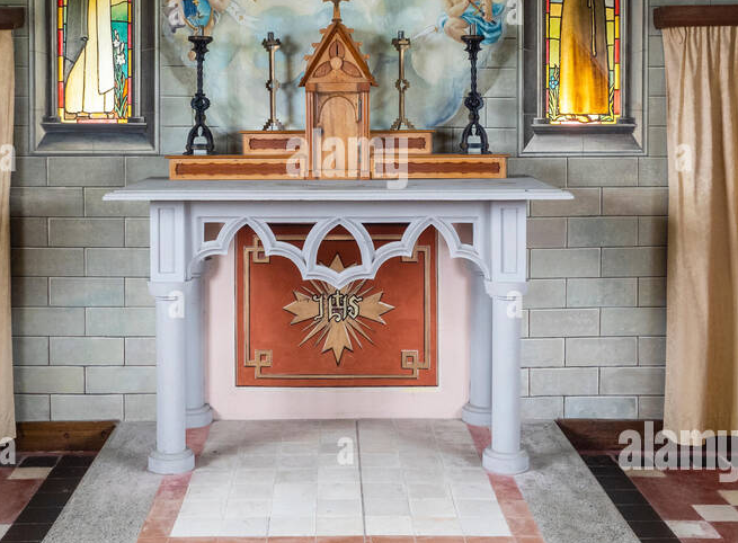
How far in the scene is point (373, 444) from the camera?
6.46 metres

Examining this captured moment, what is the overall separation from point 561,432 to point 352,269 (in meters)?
2.04

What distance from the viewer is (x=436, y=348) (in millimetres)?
7010

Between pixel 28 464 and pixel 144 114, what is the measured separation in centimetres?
232

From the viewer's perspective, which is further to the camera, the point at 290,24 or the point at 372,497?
the point at 290,24

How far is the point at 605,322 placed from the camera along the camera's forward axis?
7019 millimetres

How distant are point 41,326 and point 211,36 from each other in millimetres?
2151

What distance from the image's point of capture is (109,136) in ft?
22.2

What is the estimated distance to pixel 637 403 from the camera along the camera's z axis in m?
7.08

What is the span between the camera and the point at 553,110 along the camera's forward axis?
6.89 metres

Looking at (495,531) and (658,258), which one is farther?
(658,258)

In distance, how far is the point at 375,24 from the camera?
6753mm

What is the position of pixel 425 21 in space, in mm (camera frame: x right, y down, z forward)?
(357, -1586, 6759)

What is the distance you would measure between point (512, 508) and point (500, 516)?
0.40ft

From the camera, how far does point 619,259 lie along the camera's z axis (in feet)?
22.8

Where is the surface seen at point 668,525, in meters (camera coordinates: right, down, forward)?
(1.60, 1.35, 5.87)

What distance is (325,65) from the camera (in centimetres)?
643

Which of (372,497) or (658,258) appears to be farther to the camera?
(658,258)

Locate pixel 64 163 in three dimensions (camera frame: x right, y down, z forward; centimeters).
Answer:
(-193, -68, 675)

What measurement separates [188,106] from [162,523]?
2711 millimetres

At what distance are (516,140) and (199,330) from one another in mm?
2365
